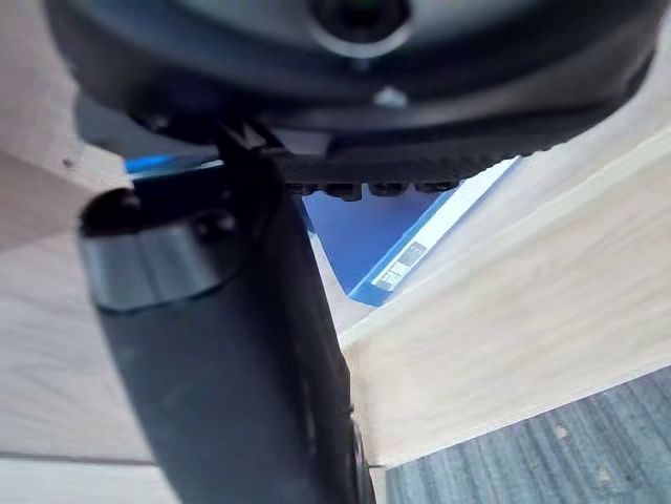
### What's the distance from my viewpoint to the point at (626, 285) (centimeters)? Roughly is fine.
About 46 cm from the camera.

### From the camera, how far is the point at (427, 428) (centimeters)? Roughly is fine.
Roughly 60 cm.

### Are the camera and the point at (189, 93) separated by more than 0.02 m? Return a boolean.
true

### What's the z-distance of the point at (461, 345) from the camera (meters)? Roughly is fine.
0.60 m, roughly.

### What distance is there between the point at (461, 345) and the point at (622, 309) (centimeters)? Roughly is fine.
25 cm or so.

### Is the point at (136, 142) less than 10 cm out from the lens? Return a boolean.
true

